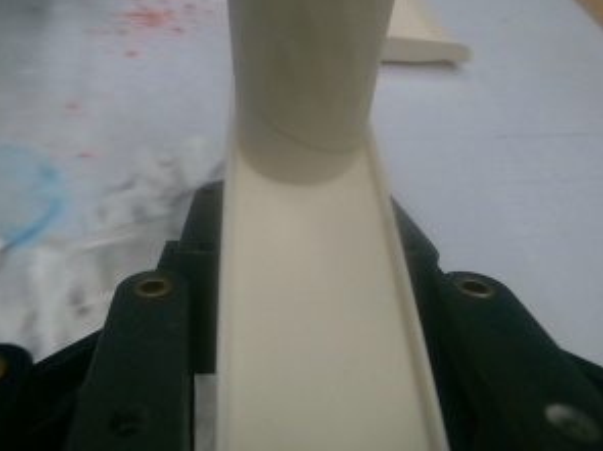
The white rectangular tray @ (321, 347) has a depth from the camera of 8.4 centimeters.
